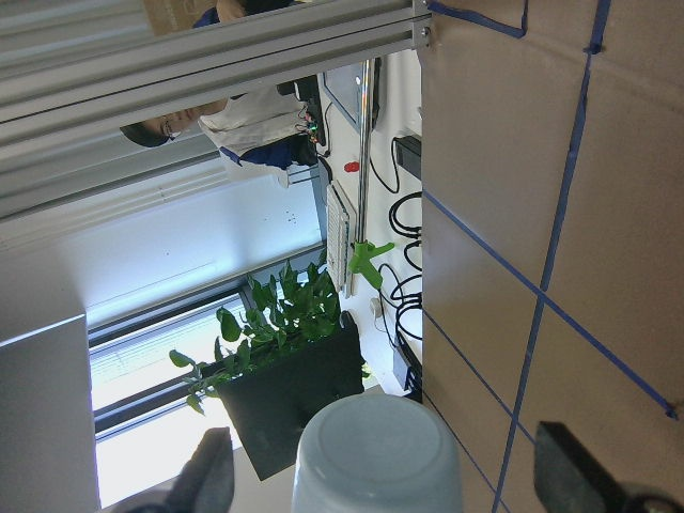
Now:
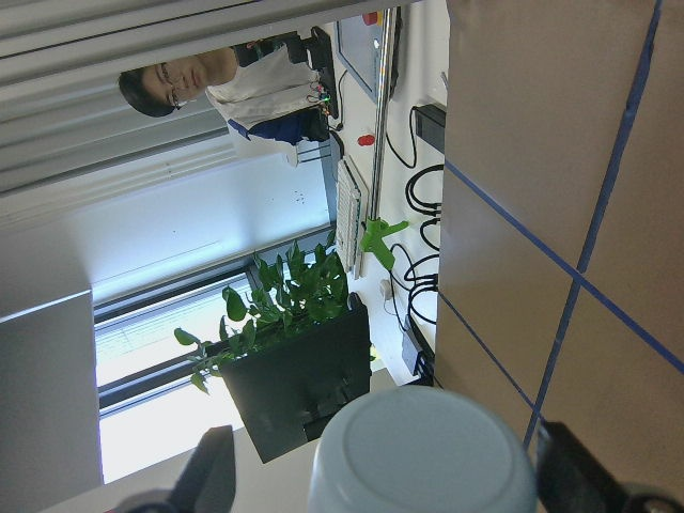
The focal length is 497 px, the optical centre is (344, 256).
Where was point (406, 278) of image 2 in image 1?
[393, 297]
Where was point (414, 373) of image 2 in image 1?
[405, 388]
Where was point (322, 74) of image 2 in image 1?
[309, 104]
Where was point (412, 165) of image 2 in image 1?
[395, 190]
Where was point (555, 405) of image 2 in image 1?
[530, 413]
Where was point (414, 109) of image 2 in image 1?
[394, 140]
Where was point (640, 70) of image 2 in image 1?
[578, 118]
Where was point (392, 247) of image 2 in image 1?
[380, 267]
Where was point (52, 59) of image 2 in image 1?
[68, 117]
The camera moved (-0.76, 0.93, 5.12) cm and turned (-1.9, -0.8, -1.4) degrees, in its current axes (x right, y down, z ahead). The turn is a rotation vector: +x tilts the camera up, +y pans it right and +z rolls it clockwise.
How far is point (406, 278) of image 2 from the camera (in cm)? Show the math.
In image 1: (393, 297)
Lens distortion: small
Without the rotation = (393, 297) rotated by (1.9, 0.8, 1.4) degrees = (399, 282)
Parallax in x = 399 - 406 = -7 px, too small to triangulate
Depth by eye ~ 85.4 cm
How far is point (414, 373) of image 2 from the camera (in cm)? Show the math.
In image 1: (405, 388)
Lens distortion: small
Without the rotation = (405, 388) rotated by (1.9, 0.8, 1.4) degrees = (408, 372)
Parallax in x = 408 - 414 = -6 px, too small to triangulate
Depth by eye ~ 124.9 cm
